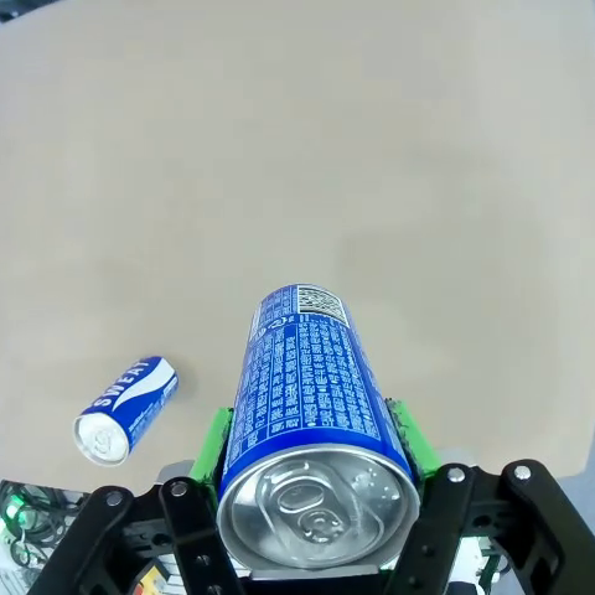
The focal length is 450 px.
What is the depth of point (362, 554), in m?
0.102
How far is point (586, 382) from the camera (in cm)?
44.1
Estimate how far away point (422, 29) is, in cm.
36.3
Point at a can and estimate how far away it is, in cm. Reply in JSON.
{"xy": [317, 492], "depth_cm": 9.8}
